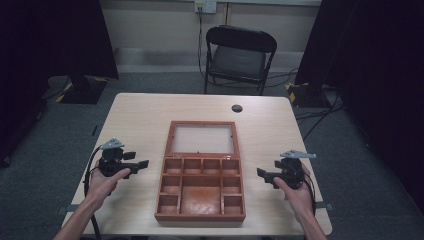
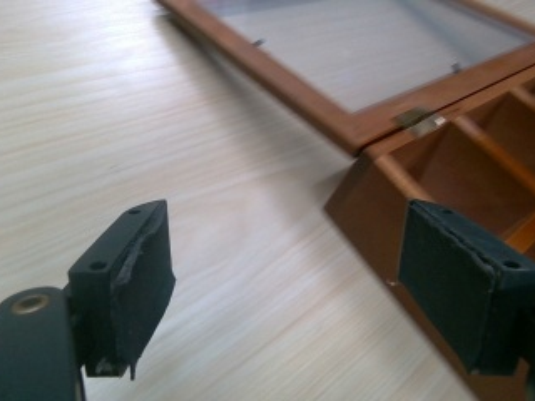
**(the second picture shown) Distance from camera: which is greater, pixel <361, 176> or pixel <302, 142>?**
pixel <302, 142>

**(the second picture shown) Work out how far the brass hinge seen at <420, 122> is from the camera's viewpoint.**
~0.183 meters

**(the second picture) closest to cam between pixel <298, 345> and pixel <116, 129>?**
pixel <298, 345>

